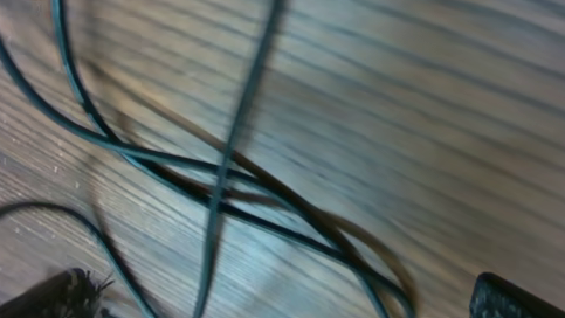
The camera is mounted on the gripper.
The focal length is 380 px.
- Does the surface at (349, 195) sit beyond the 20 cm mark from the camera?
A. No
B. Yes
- A
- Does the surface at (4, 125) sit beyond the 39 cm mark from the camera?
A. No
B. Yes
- A
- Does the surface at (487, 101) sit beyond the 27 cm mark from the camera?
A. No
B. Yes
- A
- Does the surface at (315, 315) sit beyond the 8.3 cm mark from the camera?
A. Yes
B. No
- A
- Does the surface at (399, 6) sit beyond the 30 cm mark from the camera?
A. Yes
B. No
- B
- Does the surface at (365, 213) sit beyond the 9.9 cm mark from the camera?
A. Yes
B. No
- A
